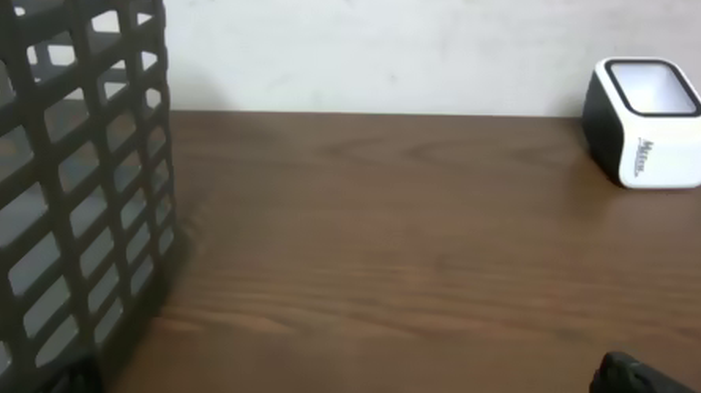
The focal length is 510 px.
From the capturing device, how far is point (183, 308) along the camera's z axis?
13.63 inches

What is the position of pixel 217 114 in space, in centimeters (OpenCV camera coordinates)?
(-16.5, -10.1, 63.2)

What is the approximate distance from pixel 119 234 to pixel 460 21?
0.44 meters

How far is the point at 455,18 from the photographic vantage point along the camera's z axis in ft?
1.85

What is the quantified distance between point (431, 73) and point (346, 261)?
300 mm

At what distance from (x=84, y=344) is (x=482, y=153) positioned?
1.353 ft

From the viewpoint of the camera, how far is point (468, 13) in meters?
0.56

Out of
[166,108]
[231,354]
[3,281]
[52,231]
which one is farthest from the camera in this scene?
[231,354]

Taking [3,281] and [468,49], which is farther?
[468,49]

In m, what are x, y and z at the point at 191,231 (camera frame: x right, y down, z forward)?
(-0.132, 0.029, 0.423)

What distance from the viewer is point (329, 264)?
0.39 meters

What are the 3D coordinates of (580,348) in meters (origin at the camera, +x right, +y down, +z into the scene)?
(0.142, 0.094, 0.317)

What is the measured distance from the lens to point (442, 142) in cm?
56.0

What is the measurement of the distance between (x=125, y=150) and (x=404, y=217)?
248mm

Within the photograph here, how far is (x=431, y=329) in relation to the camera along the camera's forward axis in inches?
13.03

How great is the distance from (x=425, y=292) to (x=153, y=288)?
18.2 centimetres

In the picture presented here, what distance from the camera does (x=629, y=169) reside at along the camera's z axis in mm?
464

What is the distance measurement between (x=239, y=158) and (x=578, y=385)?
37.1 cm

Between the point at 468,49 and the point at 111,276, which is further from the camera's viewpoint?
the point at 468,49

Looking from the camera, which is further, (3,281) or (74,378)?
(3,281)

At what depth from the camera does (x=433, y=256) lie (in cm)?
39.4

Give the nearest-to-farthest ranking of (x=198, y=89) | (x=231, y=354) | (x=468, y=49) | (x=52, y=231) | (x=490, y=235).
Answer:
1. (x=52, y=231)
2. (x=231, y=354)
3. (x=490, y=235)
4. (x=468, y=49)
5. (x=198, y=89)

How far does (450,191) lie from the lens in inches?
18.62
